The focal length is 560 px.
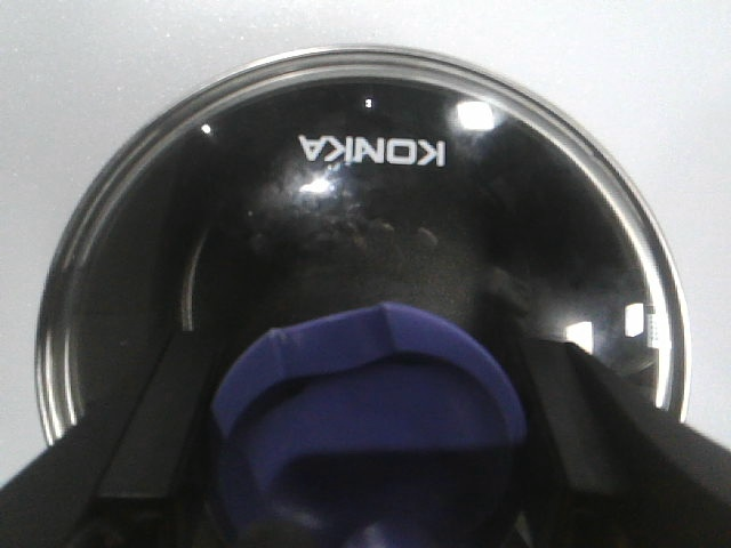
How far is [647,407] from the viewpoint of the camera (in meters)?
0.084

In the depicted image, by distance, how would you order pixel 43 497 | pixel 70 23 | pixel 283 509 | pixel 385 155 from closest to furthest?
pixel 43 497 < pixel 283 509 < pixel 385 155 < pixel 70 23

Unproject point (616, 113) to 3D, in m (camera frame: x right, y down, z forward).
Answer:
(0.102, -0.055, 0.230)

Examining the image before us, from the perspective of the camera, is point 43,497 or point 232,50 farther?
point 232,50

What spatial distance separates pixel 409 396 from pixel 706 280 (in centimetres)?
19.7

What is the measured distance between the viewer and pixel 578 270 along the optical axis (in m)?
0.142

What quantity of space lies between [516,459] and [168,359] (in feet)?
0.202

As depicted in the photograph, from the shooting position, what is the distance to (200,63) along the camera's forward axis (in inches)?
8.94

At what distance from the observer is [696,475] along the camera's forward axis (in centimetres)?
6.9

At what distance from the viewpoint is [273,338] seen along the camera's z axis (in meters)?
0.095

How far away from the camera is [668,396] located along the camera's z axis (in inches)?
5.81

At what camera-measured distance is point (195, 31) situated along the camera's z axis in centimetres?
22.5

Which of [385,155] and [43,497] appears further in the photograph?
[385,155]

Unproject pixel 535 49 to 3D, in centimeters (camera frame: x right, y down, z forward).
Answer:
(6.8, -8.0, 22.7)

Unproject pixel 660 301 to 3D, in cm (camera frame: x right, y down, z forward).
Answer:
(7.6, 1.4, 14.5)

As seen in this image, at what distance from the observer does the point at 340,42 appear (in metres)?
0.226

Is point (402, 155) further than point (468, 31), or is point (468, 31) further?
point (468, 31)

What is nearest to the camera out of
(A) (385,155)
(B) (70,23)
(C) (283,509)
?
(C) (283,509)

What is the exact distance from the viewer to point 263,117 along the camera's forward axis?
0.144 metres

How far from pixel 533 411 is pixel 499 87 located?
8.5cm

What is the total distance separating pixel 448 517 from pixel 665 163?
193 millimetres

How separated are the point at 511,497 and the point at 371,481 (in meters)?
0.023

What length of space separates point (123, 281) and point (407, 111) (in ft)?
0.291
